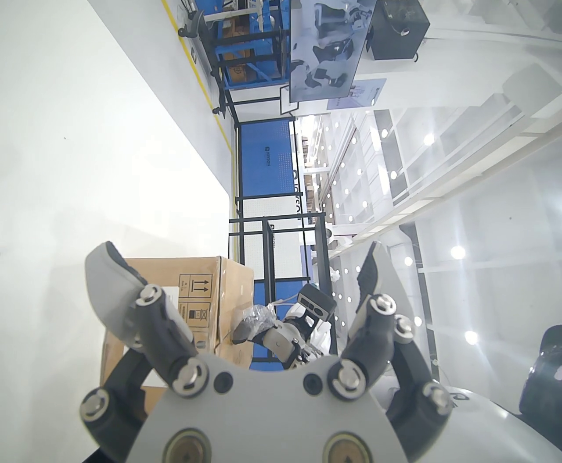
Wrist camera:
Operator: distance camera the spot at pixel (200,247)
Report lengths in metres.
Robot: 0.64 metres
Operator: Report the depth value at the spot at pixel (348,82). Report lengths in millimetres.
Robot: 2561 millimetres
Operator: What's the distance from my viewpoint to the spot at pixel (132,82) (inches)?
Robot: 13 inches
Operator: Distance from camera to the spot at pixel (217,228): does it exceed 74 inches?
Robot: No
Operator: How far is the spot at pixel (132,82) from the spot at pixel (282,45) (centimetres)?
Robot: 264 centimetres
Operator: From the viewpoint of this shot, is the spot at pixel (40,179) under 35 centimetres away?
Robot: Yes
